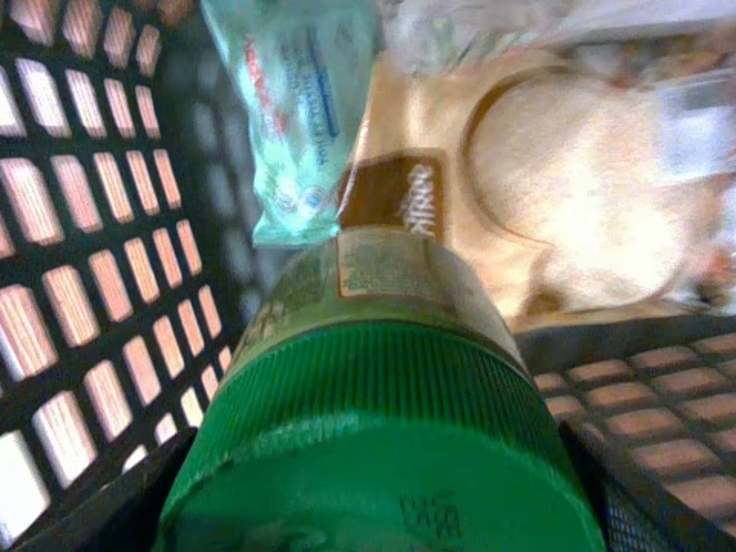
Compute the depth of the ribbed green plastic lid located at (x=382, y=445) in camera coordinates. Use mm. about 64 mm
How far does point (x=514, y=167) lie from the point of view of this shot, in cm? about 24.0 cm
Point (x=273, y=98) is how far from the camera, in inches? about 9.0 in
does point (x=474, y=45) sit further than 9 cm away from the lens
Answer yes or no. yes
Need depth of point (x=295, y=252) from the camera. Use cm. about 27.2 cm
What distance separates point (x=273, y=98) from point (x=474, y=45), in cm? about 9.1 cm
